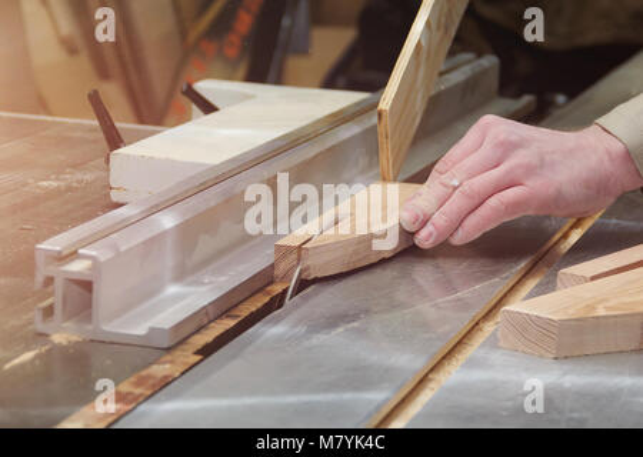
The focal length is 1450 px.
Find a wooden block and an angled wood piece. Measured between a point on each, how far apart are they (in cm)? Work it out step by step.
Wooden block: pixel (219, 134), depth ≈ 138.4 cm
Angled wood piece: pixel (346, 237), depth ≈ 121.6 cm
Difference across the image ≈ 15.4 cm
Depth difference = 138.4 - 121.6 = 16.8 cm
Straight-line distance = sqrt(difference across the image^2 + depth difference^2) = sqrt(15.4^2 + 16.8^2) = 22.8 cm
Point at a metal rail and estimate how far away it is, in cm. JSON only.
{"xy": [207, 233], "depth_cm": 121.4}
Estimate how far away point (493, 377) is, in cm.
104.6
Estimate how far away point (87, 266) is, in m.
1.091
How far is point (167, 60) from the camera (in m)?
1.828
